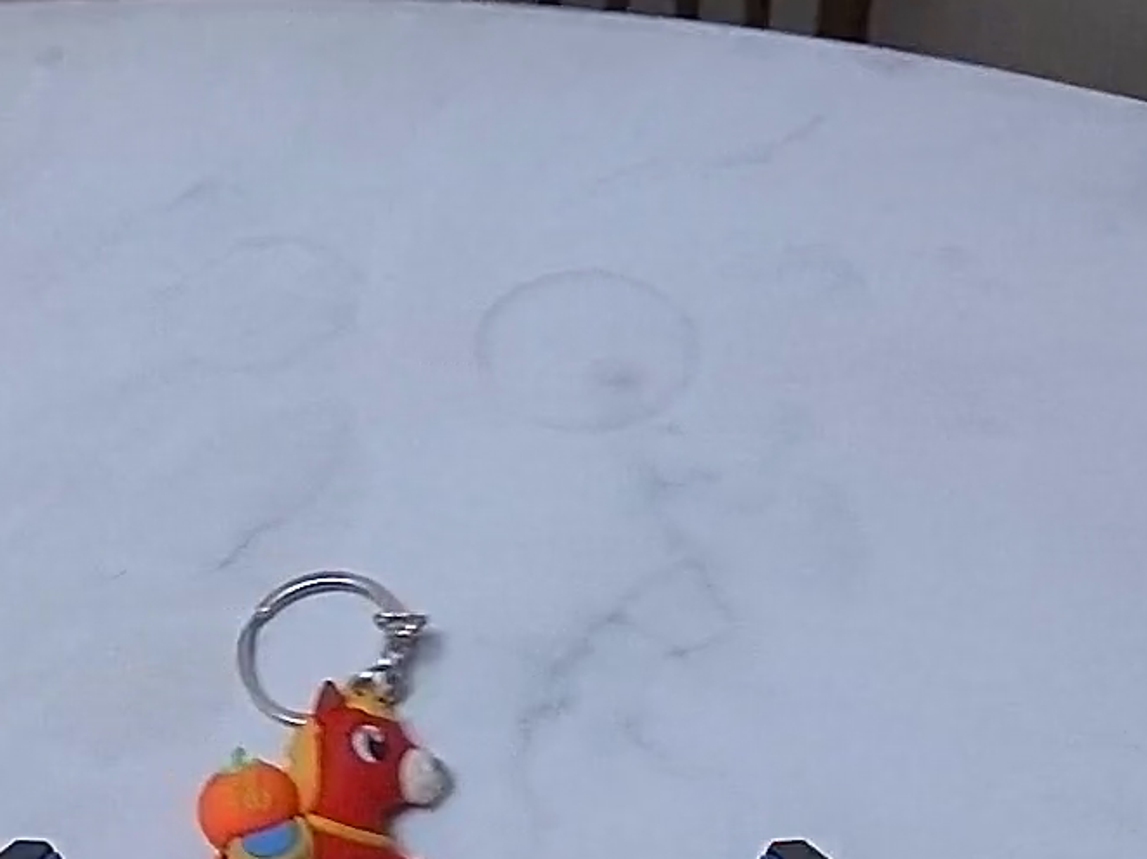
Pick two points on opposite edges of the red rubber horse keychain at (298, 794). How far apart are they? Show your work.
Real size: about 3.7 cm
Edge pixels: (202, 787), (430, 805)
Apparent size = sqrt((430 - 202)^2 + (805 - 787)^2) = 229 px
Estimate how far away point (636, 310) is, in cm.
26.4
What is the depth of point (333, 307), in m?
0.277
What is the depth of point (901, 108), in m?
0.297
